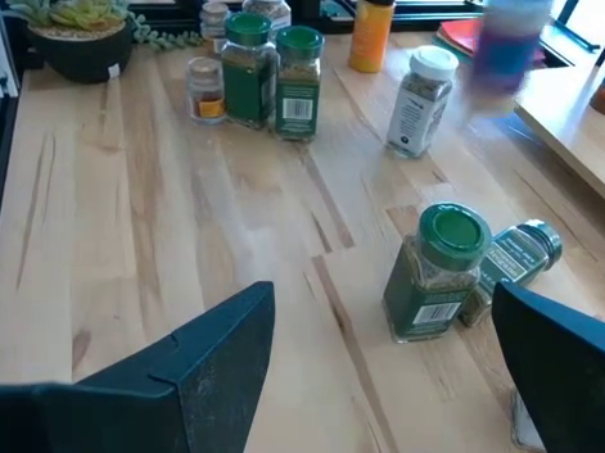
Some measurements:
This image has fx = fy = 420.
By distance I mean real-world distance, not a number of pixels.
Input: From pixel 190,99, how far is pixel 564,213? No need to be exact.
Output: My estimate is 16 inches.
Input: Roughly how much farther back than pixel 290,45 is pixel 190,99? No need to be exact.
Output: I'd say 3 inches.
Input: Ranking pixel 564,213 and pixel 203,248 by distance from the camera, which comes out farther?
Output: Pixel 564,213 is further away.
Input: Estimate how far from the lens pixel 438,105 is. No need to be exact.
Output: Pixel 438,105 sits about 16 inches away.
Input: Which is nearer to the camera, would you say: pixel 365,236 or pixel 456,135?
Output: Pixel 365,236 is nearer.
